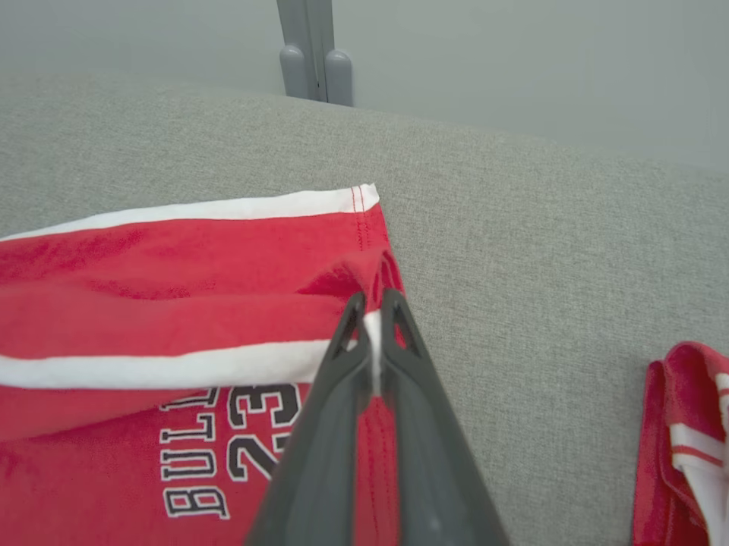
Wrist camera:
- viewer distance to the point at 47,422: 5.8 in.
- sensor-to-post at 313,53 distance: 21.7 in.
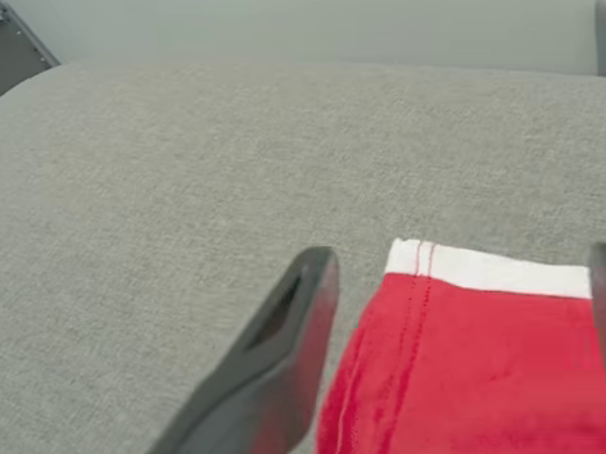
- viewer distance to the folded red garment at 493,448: 7.0 in.
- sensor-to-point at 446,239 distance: 11.2 in.
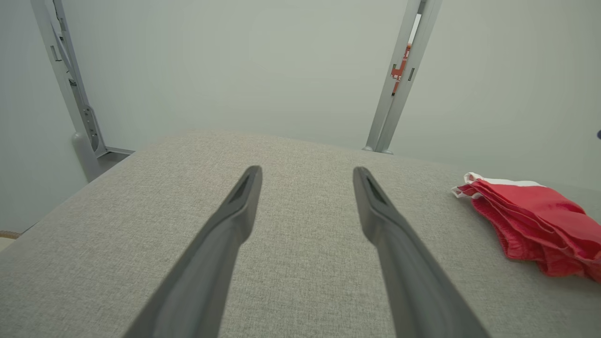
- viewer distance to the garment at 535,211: 9.8 in.
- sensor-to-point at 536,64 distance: 23.3 in.
